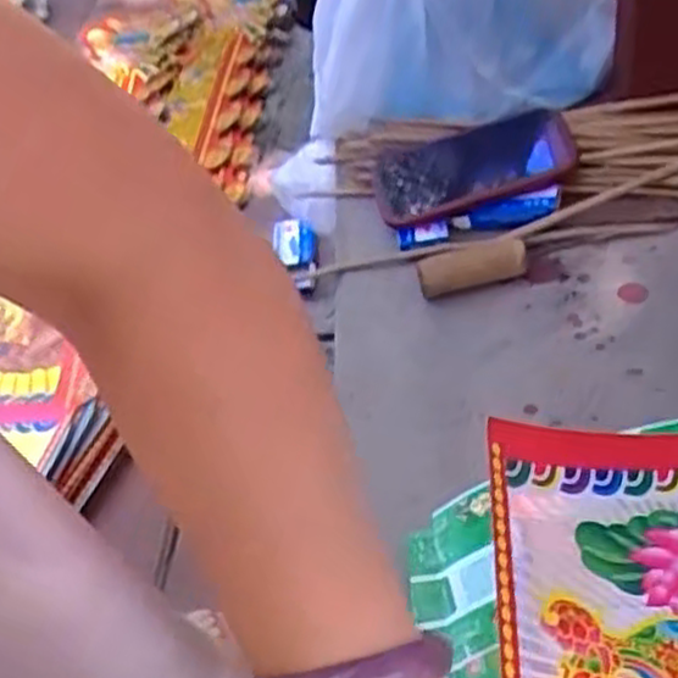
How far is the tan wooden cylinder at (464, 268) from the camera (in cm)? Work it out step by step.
Edge pixels: (418, 279), (526, 253)
True size ~ 8.5 cm
Size in the image = sqrt((526 - 418)**2 + (279 - 253)**2) = 111 px
Focal length ~ 910 px
Distance = focal length * true size / size in the image = 910 * 8.5 / 111 = 69.7 cm
